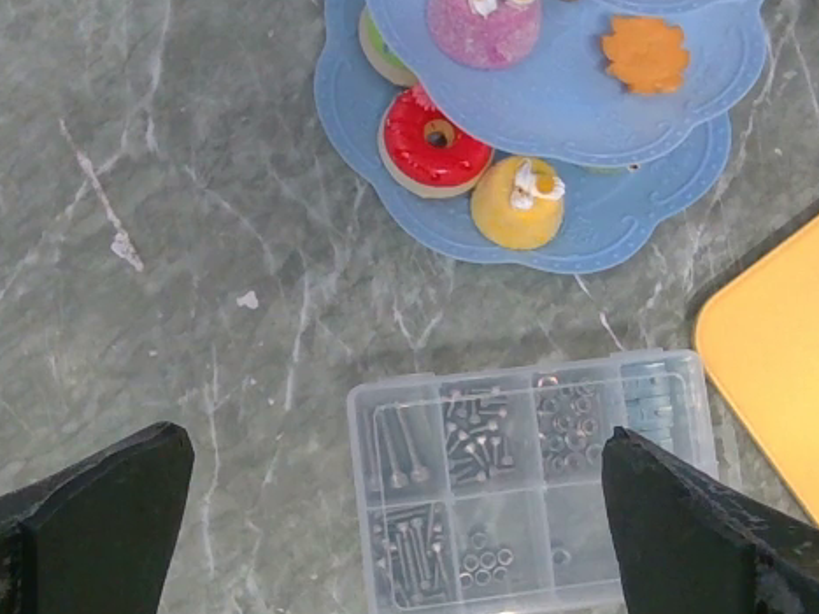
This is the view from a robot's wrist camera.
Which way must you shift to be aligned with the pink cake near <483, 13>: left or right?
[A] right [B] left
A
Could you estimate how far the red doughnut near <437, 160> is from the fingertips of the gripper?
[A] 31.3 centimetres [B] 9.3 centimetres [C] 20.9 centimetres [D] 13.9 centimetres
A
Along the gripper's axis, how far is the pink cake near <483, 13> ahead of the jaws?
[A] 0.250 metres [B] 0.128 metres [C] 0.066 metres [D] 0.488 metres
A
